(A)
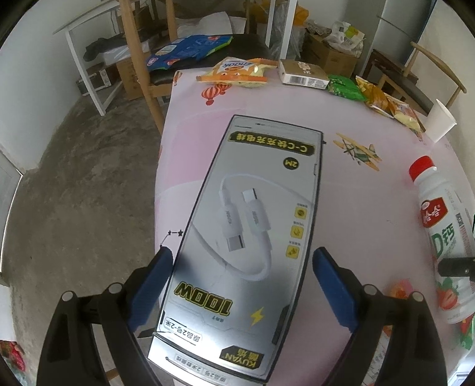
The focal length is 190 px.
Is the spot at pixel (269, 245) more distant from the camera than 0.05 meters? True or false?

true

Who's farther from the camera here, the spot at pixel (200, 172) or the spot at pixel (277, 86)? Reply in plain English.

That would be the spot at pixel (277, 86).

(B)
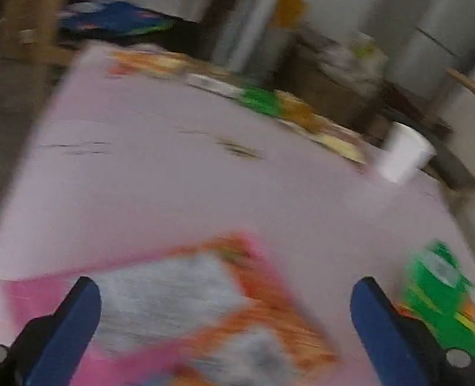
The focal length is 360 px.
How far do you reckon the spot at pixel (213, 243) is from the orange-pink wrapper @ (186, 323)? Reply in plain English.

About 0.078 meters, straight-line.

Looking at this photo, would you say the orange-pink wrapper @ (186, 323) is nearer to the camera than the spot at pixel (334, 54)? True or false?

true

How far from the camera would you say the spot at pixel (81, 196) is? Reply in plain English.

Roughly 0.274 meters from the viewpoint.

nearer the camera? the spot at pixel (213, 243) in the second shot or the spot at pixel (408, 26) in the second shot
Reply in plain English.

I'd say the spot at pixel (213, 243) in the second shot.

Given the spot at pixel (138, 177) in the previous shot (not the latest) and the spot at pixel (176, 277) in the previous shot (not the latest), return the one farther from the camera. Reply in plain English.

The spot at pixel (138, 177) in the previous shot (not the latest) is further.

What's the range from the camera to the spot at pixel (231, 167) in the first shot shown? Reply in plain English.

0.129 meters, roughly.

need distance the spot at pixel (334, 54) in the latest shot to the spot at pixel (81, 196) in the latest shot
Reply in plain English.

About 1.742 meters, straight-line.

